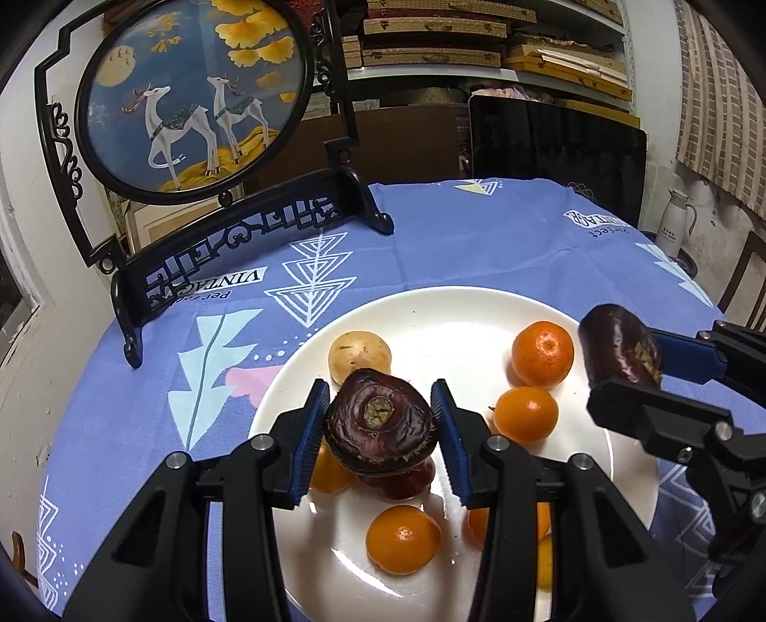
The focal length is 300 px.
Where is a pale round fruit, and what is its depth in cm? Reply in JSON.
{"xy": [359, 358], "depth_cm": 18.3}
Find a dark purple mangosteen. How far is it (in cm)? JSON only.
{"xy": [380, 421], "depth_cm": 10.0}
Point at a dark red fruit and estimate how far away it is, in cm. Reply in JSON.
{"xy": [407, 481], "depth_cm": 12.4}
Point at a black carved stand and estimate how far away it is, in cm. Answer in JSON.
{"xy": [191, 96], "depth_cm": 21.1}
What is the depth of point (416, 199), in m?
0.478
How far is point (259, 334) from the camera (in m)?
0.267
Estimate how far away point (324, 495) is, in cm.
14.5
